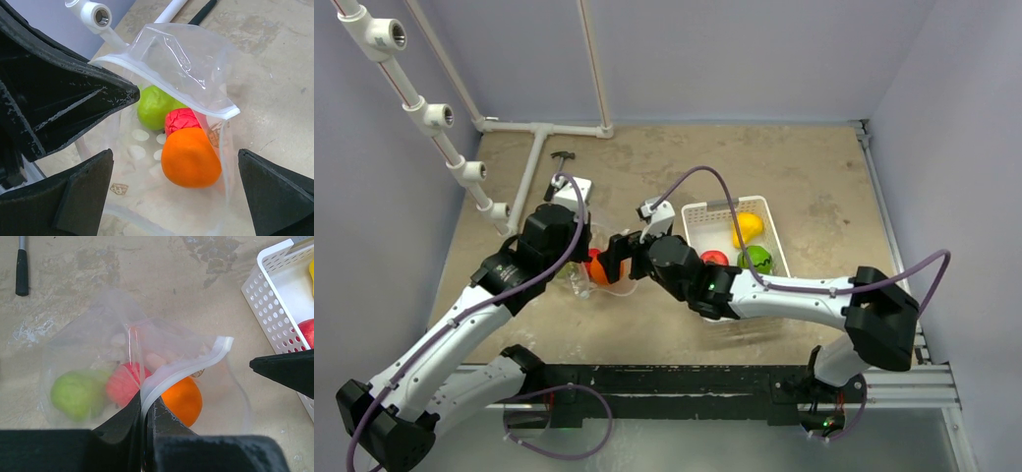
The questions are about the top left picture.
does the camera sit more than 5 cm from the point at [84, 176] yep
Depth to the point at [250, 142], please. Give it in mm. The distance between the lens and the point at [250, 142] is 301 mm.
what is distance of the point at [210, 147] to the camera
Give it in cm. From the lens, the point at [210, 147] is about 22.6 cm away.
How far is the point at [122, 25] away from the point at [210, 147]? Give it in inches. The distance of the point at [122, 25] from the point at [210, 147] is about 18.1 in.
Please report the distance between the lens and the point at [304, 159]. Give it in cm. The z-distance from the camera to the point at [304, 159] is 26.0 cm.
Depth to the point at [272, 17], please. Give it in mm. The z-distance from the camera to the point at [272, 17] is 366 mm.
